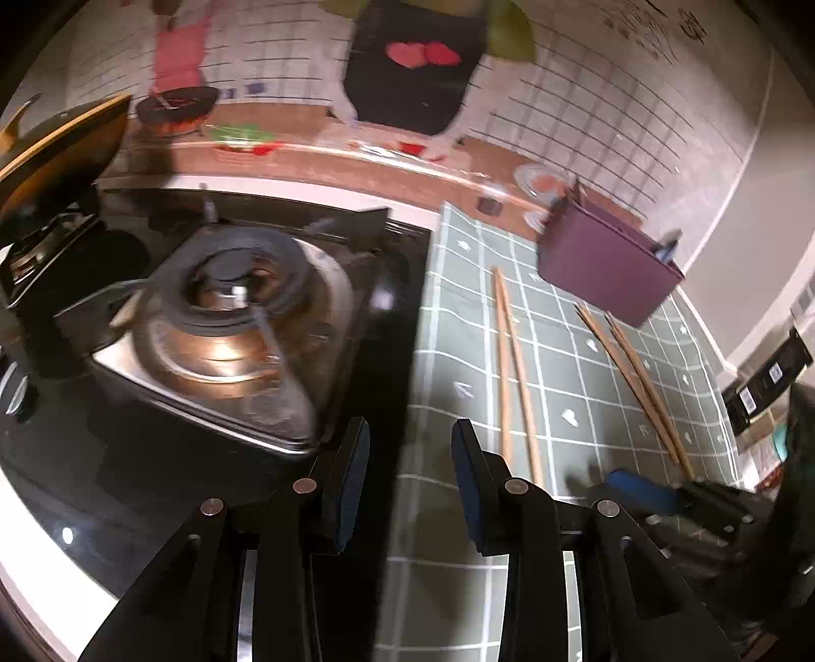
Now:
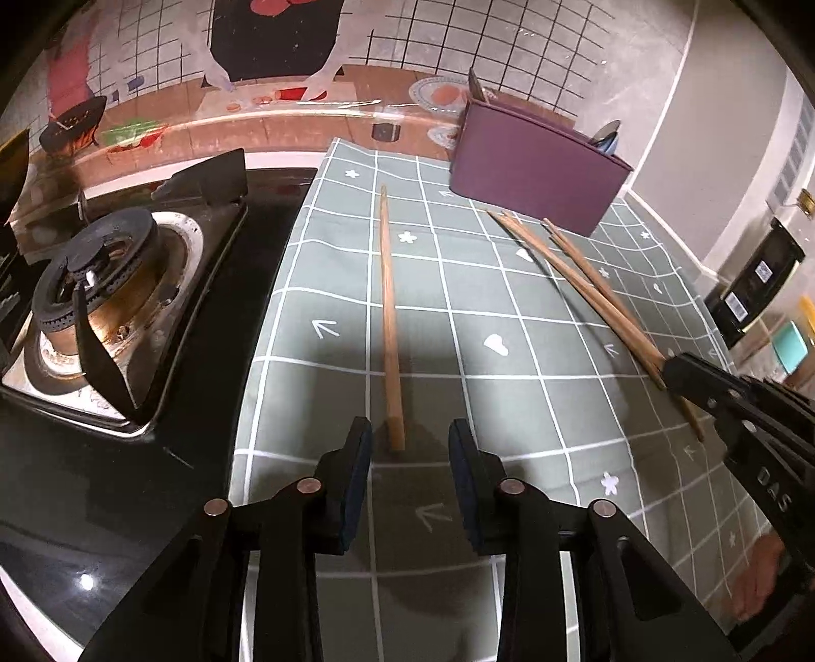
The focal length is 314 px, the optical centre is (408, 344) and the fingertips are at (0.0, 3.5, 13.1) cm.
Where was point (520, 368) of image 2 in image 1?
[584, 436]
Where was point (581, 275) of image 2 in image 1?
[630, 366]
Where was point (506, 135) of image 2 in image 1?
[593, 240]
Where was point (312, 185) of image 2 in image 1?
[431, 248]
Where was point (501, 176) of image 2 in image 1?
[582, 273]
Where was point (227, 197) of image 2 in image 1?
[367, 246]
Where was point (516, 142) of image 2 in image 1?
[600, 247]
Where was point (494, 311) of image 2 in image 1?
[570, 391]
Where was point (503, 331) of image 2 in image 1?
[575, 407]
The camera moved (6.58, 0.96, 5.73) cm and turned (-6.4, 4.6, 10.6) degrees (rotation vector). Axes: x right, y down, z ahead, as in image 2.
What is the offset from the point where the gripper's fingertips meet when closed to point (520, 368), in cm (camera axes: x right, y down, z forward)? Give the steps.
Match in image 1: (584, 436)
Lens distortion: too large to triangulate
Depth by eye ≈ 17.2 cm
Right of the camera ≈ 6.4 cm
Down from the camera ≈ 1.4 cm
Offset = (right, down, depth) - fingertips = (6.4, 1.4, 17.2) - (0.0, 3.5, 13.1) = (6.4, -2.1, 4.1) cm
Between the fingers? no
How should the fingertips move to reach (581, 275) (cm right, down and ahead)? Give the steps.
Match in image 1: (630, 366)
Lens distortion: too large to triangulate
Depth by eye ≈ 25.0 cm
Right of the camera ≈ 15.7 cm
Down from the camera ≈ -6.3 cm
Offset = (right, down, depth) - fingertips = (15.7, -6.3, 25.0) - (0.0, 3.5, 13.1) = (15.7, -9.8, 11.9) cm
Between the fingers? no
